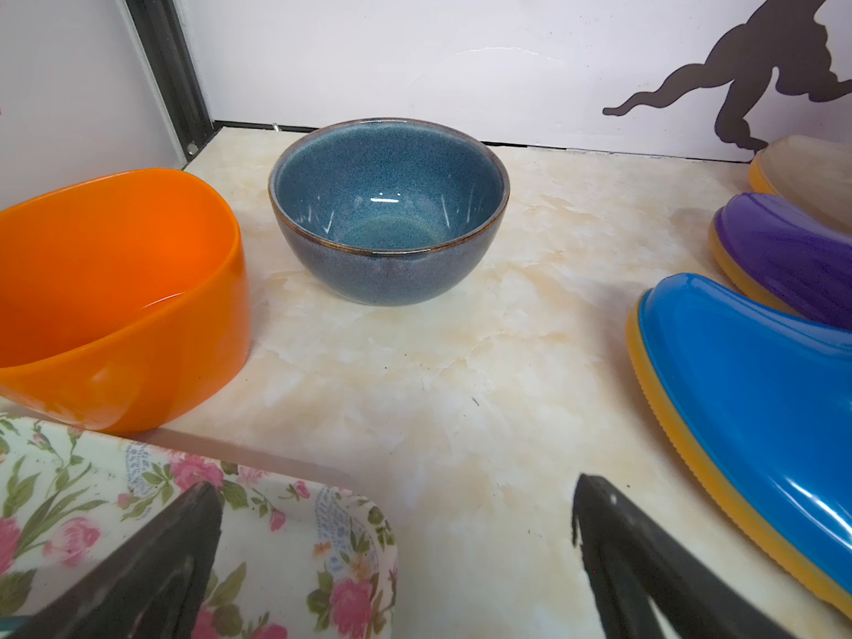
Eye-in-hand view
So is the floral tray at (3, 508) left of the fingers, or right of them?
left

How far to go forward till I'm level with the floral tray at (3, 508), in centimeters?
3.9

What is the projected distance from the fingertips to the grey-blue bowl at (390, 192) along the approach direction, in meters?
0.217

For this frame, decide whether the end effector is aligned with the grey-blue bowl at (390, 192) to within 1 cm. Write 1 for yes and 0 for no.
0

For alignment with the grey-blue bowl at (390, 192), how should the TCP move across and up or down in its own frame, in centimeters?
0.1 to the left, 2.5 up

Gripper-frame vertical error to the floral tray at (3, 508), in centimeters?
5.9 down

